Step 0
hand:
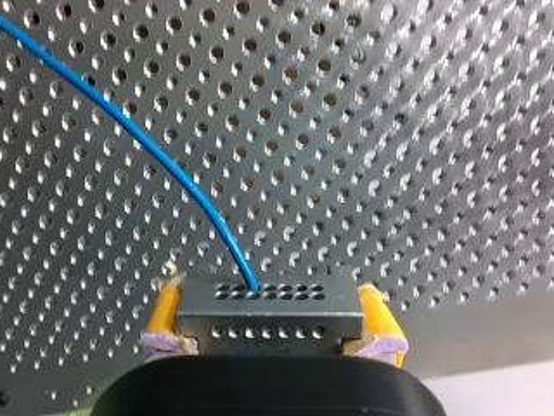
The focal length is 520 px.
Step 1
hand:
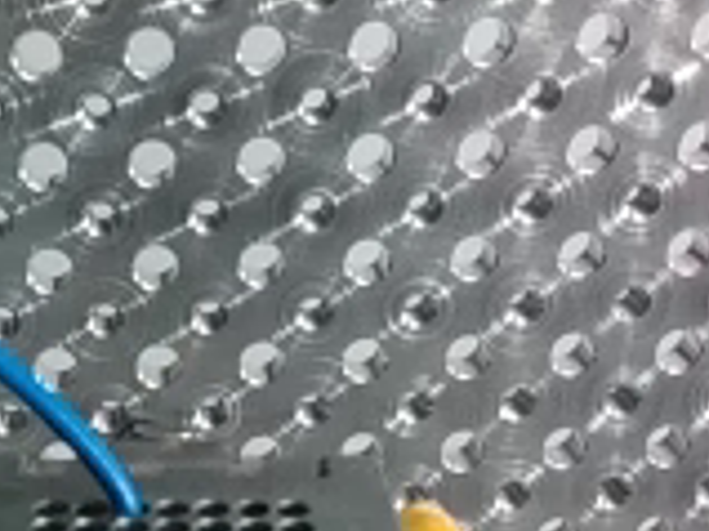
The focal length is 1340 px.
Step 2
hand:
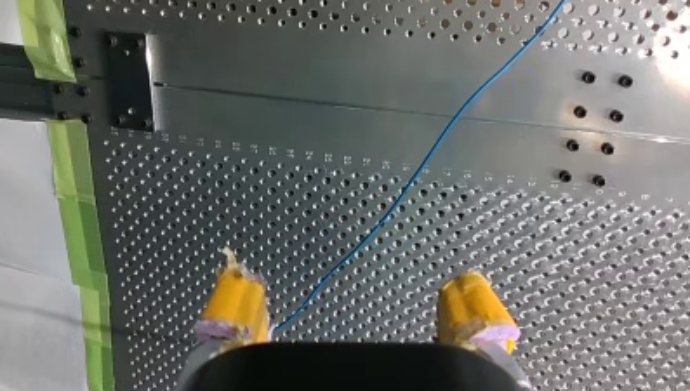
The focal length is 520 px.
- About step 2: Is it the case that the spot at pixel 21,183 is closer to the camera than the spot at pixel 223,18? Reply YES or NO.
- NO
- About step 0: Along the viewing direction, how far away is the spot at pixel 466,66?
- The spot at pixel 466,66 appears at a camera distance of 31.3 cm.
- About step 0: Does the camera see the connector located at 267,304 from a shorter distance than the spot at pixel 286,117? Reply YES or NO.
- YES
